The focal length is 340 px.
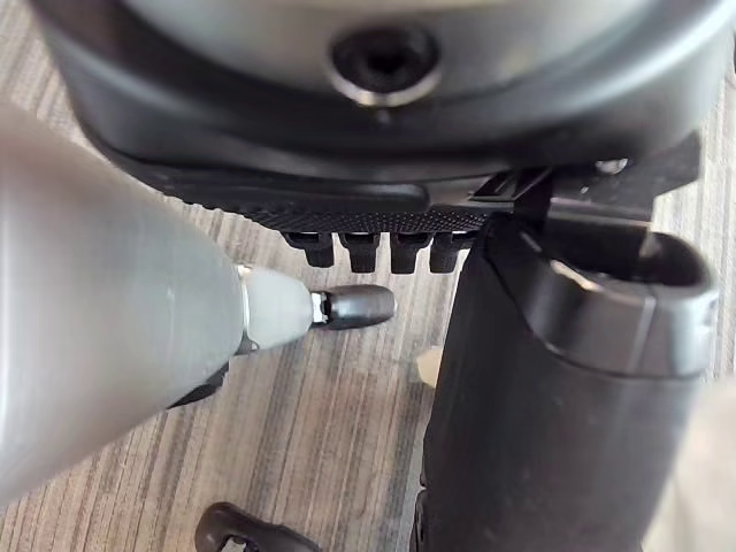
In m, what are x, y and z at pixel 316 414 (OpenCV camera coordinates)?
(-0.110, 0.198, 0.563)

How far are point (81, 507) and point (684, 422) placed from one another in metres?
0.78

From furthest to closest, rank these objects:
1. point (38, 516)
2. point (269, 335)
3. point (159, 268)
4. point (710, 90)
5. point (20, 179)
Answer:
point (38, 516) → point (269, 335) → point (159, 268) → point (20, 179) → point (710, 90)

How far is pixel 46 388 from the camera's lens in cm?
8.6

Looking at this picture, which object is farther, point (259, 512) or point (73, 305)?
point (259, 512)

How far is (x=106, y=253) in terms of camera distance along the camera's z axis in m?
0.11

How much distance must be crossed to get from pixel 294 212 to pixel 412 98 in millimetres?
38

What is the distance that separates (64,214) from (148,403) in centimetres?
7.3

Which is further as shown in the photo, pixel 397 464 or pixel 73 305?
pixel 397 464

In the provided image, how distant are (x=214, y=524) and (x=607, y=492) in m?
0.62

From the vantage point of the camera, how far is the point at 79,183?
0.10 meters

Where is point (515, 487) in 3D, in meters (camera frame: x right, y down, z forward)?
(0.019, 0.028, 0.051)

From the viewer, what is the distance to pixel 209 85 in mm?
44

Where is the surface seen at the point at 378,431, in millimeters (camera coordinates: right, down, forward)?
(-8, 227, 565)

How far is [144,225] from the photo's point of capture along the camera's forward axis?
128 millimetres

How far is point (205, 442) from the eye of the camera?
0.55m

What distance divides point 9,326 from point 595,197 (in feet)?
0.40

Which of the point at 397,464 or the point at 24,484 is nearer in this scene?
the point at 24,484

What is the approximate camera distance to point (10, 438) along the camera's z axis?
0.08m

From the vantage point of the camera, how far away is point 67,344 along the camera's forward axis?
0.301 feet

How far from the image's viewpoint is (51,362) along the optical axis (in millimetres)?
87

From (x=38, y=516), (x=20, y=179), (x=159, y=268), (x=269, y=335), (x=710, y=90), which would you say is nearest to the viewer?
(x=710, y=90)

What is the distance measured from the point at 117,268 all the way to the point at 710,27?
147 millimetres
